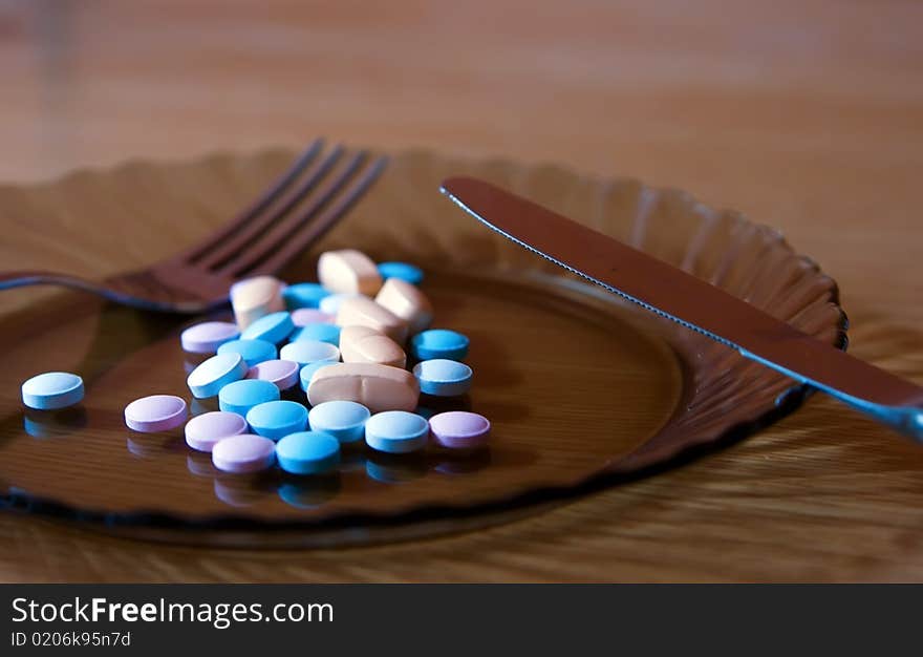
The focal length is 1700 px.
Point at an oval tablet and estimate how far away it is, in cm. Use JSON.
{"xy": [365, 386], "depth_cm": 28.5}
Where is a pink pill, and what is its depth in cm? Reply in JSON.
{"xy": [155, 414], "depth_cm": 28.1}
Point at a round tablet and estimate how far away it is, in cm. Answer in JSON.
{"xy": [277, 418], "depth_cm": 27.9}
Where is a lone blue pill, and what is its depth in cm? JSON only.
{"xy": [307, 452], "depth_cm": 26.5}
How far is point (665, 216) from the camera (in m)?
0.361
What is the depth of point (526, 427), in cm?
28.4
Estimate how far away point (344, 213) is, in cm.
37.8
